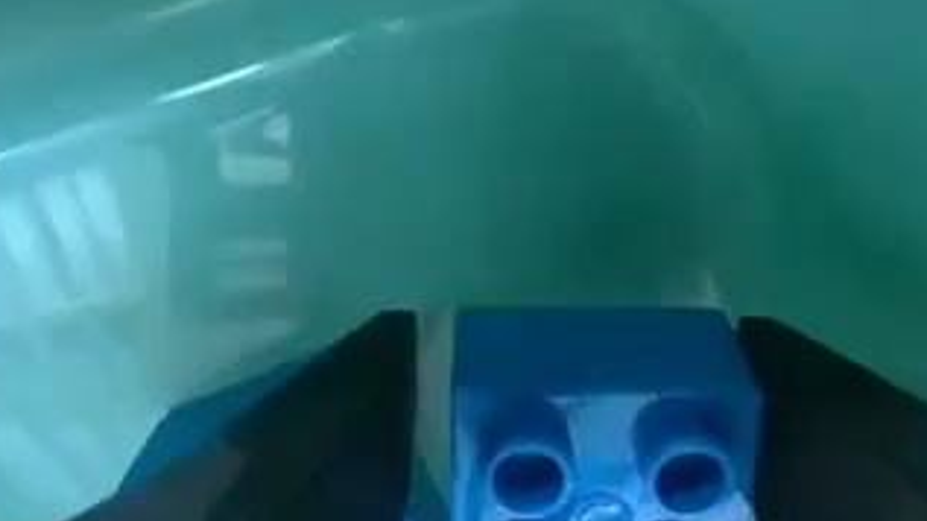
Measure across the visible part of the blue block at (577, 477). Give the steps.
Real size ≈ 2.9 cm
Opposite edges: (454, 477), (750, 477)
Size in the image = 750 − 454 = 296 px
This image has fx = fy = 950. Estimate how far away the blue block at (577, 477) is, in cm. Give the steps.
Depth = focal length × real size ÷ size in the image = 950 × 2.9 ÷ 296 = 9.3 cm
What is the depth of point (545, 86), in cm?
12.6
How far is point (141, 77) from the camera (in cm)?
12.5
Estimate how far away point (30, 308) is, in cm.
13.4
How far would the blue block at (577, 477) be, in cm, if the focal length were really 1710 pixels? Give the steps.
Depth = focal length × real size ÷ size in the image = 1710 × 2.9 ÷ 296 = 16.8 cm
